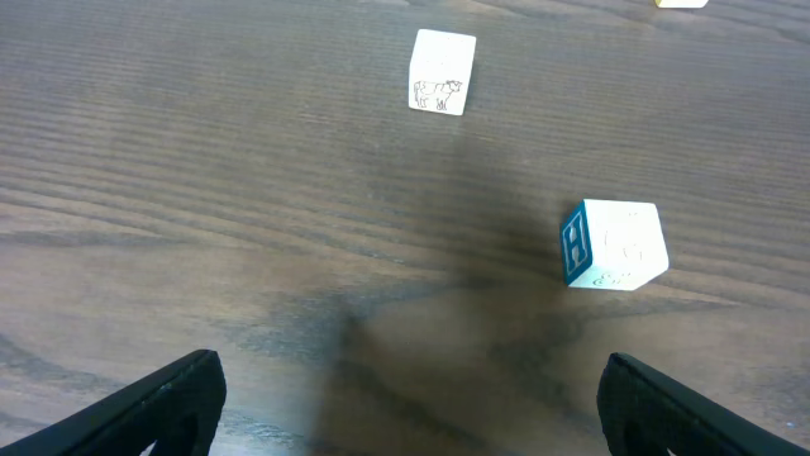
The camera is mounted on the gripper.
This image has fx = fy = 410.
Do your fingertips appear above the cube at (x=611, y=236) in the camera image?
No

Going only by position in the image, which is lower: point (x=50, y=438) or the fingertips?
Point (x=50, y=438)

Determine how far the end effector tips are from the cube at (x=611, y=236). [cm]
11.3 cm

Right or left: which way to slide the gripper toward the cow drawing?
Right

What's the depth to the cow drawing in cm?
21.4 cm

